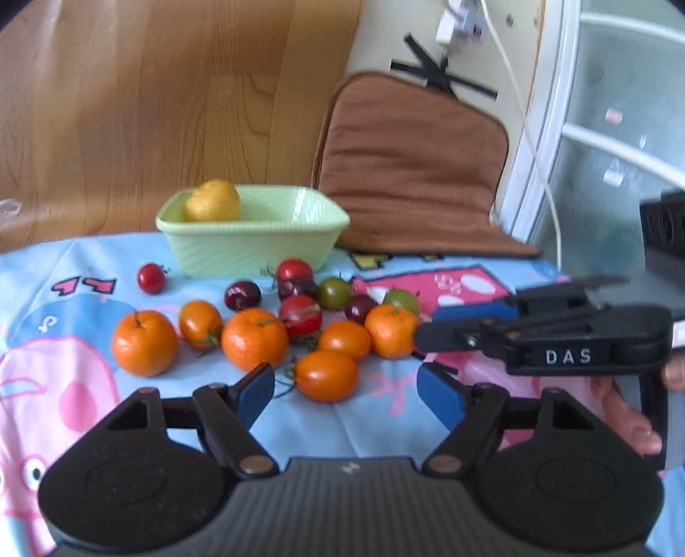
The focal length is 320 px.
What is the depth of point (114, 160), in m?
0.304
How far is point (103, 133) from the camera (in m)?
0.274
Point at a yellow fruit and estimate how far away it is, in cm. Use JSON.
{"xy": [215, 202], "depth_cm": 30.3}
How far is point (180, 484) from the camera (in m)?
0.047
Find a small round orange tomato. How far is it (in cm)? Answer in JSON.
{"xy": [326, 375], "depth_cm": 16.3}
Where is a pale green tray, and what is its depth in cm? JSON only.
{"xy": [253, 244], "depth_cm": 24.8}
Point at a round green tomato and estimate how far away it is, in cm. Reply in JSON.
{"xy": [334, 292], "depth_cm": 23.8}
